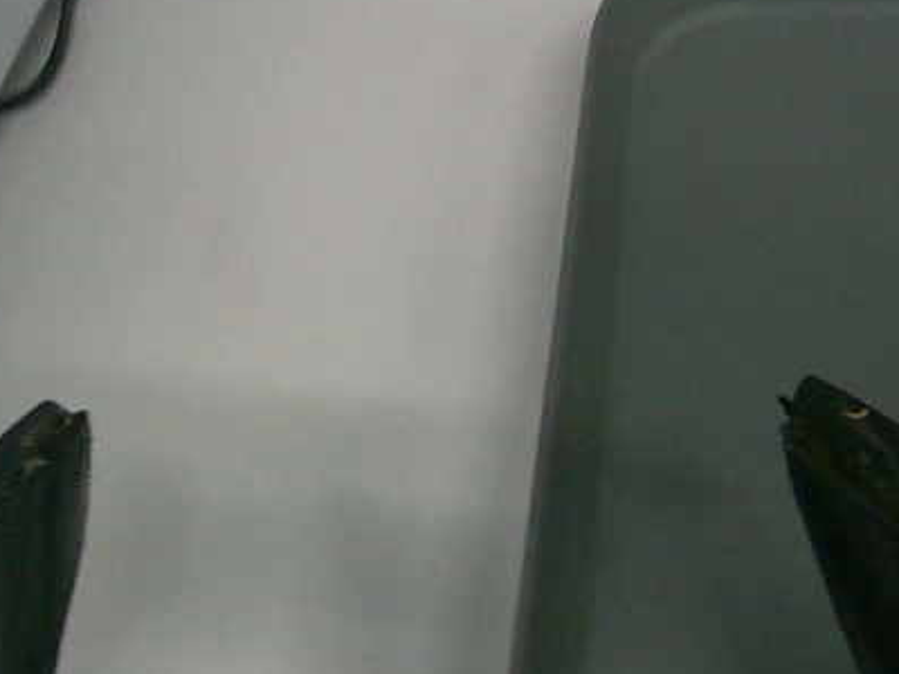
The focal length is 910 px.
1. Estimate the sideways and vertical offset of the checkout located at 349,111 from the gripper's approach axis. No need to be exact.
6 mm to the left, 20 mm down.
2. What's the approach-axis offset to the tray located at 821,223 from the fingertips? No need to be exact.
71 mm.
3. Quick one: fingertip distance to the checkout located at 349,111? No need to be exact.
131 mm.
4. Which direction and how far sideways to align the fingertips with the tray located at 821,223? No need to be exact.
82 mm to the right.
